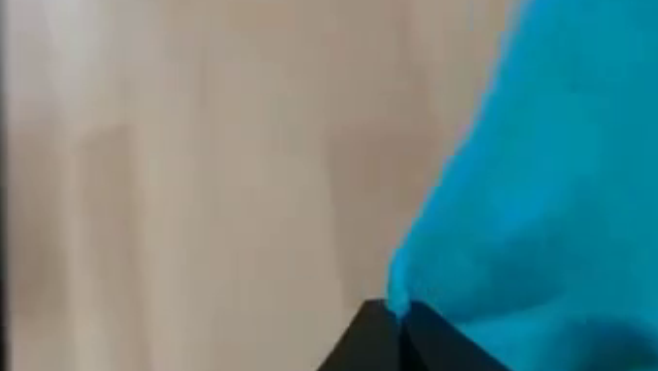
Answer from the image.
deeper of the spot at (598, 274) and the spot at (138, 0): The spot at (138, 0)
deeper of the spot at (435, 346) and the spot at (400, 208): The spot at (400, 208)
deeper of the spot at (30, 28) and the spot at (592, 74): The spot at (30, 28)
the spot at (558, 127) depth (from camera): 19 centimeters
